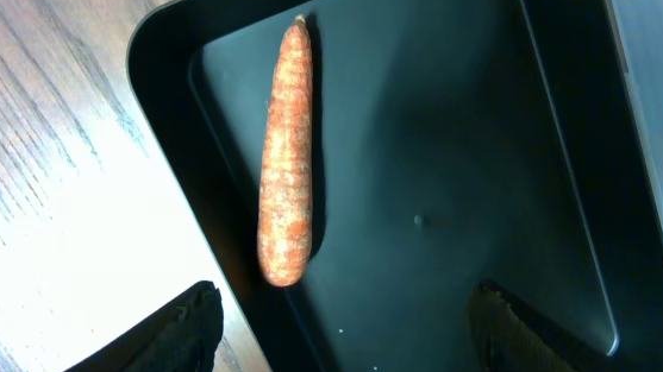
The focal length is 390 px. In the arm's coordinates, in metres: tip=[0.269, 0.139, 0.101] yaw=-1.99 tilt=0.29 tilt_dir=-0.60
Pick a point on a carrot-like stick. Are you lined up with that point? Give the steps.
Carrot-like stick: pixel (286, 158)
Going straight down, the gripper lands at: (328, 191)
Offset right in the picture ≈ -0.020 m
Offset up in the picture ≈ 0.021 m
Picture right, in the arm's axes = (cos(yaw), sin(yaw)) = (cos(-1.99), sin(-1.99)) = (-0.407, -0.913)
Picture up, in the arm's axes = (-sin(yaw), cos(yaw)) = (0.913, -0.407)
Move = offset right · picture right + offset up · picture up = -0.020 · (-0.407, -0.913) + 0.021 · (0.913, -0.407) = (0.027, 0.010) m
New position = tip + move = (0.269, 0.139) + (0.027, 0.010) = (0.296, 0.149) m
Length of the move = √(0.027² + 0.010²) = 0.029 m
Lined up (within 0.02 m)? 0.029 ≥ 0.02, so no
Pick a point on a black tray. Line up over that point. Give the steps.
Black tray: pixel (448, 194)
Going straight down, the gripper lands at: (328, 191)
Offset right in the picture ≈ 0.064 m
Offset up in the picture ≈ -0.001 m
Picture right, in the arm's axes = (cos(yaw), sin(yaw)) = (cos(-1.99), sin(-1.99)) = (-0.407, -0.913)
Picture up, in the arm's axes = (-sin(yaw), cos(yaw)) = (0.913, -0.407)
Move = offset right · picture right + offset up · picture up = 0.064 · (-0.407, -0.913) + (-0.001) · (0.913, -0.407) = (-0.027, -0.058) m
New position = tip + move = (0.269, 0.139) + (-0.027, -0.058) = (0.242, 0.081) m
Length of the move = √((-0.027)² + (-0.058)²) = 0.064 m
Lined up already (within 0.02 m)? 0.064 ≥ 0.02, so no
